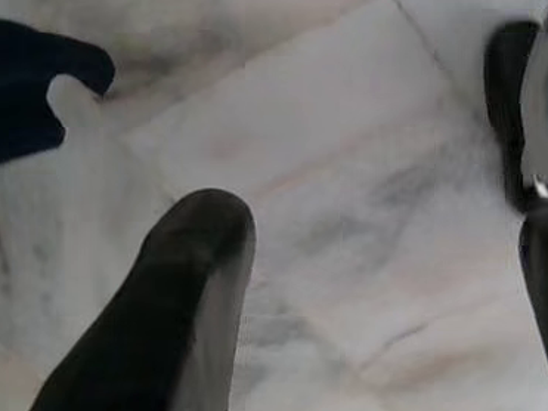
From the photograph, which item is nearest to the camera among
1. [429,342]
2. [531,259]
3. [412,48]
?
[531,259]

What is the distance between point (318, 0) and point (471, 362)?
407mm

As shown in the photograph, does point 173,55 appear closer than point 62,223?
Yes

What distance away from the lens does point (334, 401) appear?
69.1cm

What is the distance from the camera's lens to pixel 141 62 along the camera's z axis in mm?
615

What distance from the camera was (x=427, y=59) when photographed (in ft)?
1.80

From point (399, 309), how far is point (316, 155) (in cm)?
18.7

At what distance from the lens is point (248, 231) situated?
0.329ft

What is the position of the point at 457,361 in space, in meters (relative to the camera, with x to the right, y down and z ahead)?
(0.199, 0.169, 0.635)

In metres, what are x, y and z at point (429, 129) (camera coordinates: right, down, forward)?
(0.150, -0.074, 0.568)

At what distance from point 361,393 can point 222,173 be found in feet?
0.96

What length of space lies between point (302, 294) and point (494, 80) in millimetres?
300

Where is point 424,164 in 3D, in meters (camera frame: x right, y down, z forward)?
(0.149, -0.040, 0.580)

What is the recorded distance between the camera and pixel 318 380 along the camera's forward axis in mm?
688

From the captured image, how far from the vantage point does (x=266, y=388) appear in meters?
0.71

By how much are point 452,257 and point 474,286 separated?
0.04 metres

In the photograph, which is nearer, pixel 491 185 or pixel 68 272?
pixel 491 185

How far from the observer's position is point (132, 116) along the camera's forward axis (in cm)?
63.5

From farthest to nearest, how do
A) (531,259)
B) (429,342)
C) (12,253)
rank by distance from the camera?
(12,253), (429,342), (531,259)

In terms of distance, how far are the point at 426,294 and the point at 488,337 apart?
3.21 inches

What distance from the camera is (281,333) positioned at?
0.68 meters

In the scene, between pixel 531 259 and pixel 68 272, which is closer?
pixel 531 259

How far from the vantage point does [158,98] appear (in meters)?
0.62
